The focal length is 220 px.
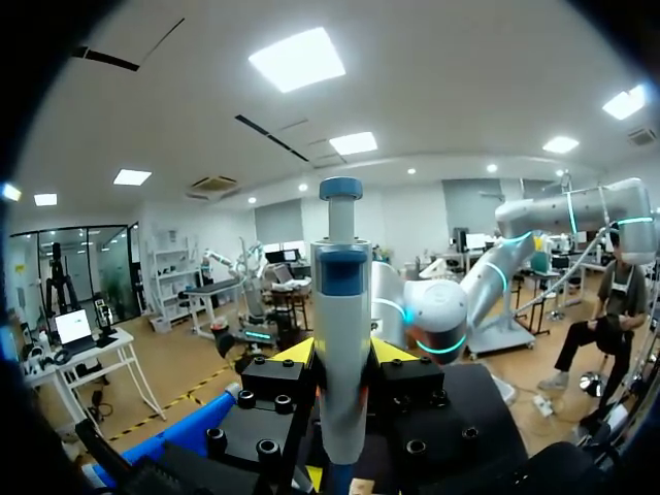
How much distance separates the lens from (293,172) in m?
3.86

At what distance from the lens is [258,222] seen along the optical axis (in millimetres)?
6213

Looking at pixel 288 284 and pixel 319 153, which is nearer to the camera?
pixel 288 284

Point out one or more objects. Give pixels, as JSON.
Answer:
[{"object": "pipette", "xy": [340, 278]}]

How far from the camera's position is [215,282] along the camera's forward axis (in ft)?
15.44

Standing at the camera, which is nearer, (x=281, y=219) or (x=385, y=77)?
(x=385, y=77)

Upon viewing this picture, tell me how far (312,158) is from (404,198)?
2.66 metres

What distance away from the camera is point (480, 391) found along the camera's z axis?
45.5cm

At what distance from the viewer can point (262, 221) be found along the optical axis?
20.239ft

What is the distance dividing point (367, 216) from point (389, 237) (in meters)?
0.75

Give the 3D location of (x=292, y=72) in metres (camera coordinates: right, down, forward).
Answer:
(-0.368, -1.420, 1.195)

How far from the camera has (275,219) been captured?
237.90 inches

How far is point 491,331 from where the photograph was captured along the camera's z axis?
1.94 metres

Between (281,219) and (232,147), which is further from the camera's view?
(281,219)

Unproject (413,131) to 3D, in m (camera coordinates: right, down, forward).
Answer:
(0.991, -1.737, 2.523)

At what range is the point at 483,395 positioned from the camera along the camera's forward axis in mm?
434

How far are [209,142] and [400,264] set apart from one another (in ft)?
15.25

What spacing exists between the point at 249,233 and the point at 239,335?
4137 millimetres
